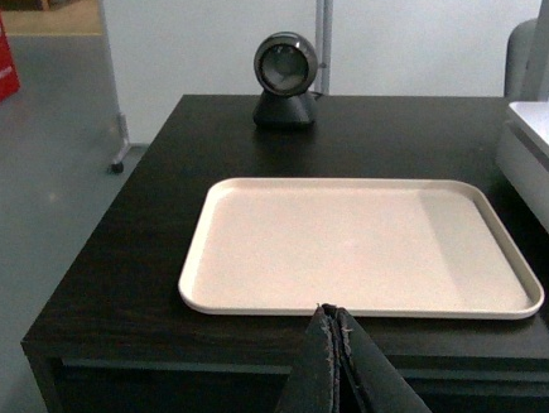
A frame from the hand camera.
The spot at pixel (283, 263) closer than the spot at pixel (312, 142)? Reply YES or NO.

YES

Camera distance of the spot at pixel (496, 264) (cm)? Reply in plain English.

From the lens, the spot at pixel (496, 264) is about 46.3 cm away.

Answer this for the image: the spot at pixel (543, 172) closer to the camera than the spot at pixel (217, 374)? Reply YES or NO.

NO

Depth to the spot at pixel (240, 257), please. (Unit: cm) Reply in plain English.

In this image, the depth of the spot at pixel (240, 257) is roughly 48.7 cm.

